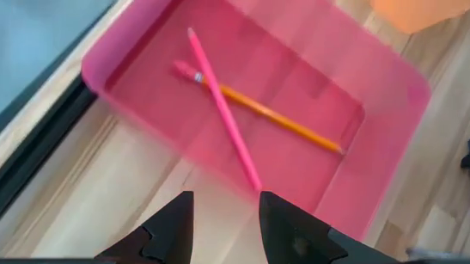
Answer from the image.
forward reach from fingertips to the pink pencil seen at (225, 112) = 0.18 metres
